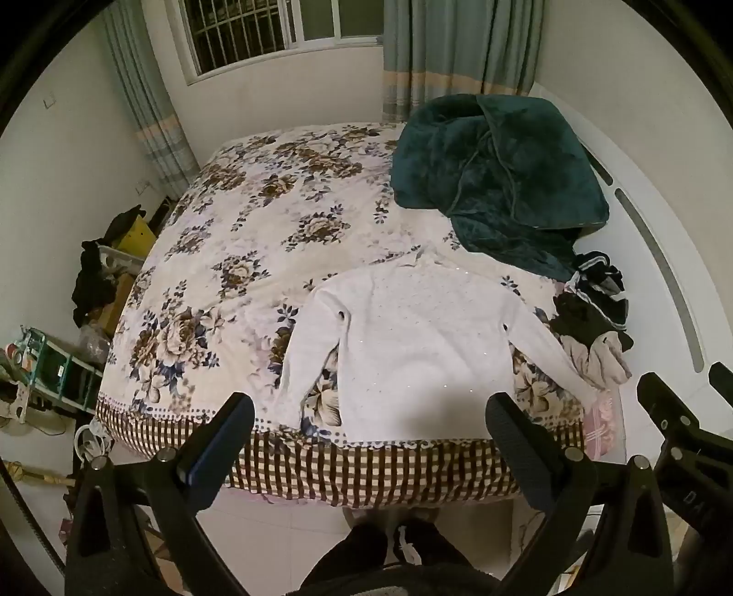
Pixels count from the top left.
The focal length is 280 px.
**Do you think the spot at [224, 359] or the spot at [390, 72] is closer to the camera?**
the spot at [224, 359]

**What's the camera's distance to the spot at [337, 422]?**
approximately 0.478 metres

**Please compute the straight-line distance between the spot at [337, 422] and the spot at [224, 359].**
approximately 0.278 metres

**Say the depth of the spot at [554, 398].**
approximately 0.482 metres

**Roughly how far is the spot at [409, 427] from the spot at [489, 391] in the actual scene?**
approximately 0.169 metres

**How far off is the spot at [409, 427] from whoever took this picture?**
approximately 0.469 metres

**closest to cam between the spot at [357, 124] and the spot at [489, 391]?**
the spot at [489, 391]

